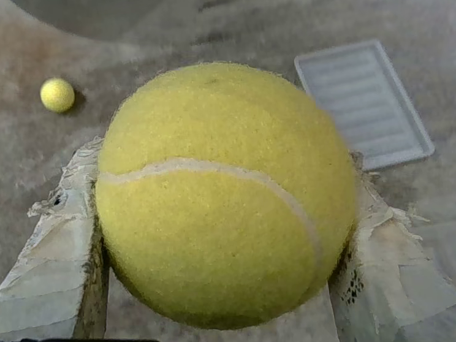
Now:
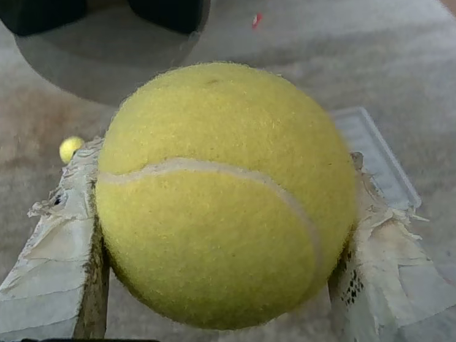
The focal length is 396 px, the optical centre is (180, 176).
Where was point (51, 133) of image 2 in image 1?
[30, 72]
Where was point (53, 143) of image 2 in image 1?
[34, 84]
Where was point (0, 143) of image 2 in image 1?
out of view
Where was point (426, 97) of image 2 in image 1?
[449, 28]
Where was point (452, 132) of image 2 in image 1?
out of view
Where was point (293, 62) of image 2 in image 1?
out of view
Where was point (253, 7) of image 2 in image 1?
out of view
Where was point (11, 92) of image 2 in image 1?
out of view
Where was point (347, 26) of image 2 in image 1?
out of view
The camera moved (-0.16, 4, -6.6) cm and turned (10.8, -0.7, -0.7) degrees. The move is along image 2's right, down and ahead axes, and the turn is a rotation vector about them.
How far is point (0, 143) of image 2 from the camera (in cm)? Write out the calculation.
In image 1: out of view, so can't triangulate
Depth by eye ≈ 96.6 cm
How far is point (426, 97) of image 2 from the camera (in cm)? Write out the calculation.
In image 1: (449, 28)
Lens distortion: too large to triangulate
Depth by eye ≈ 93.0 cm
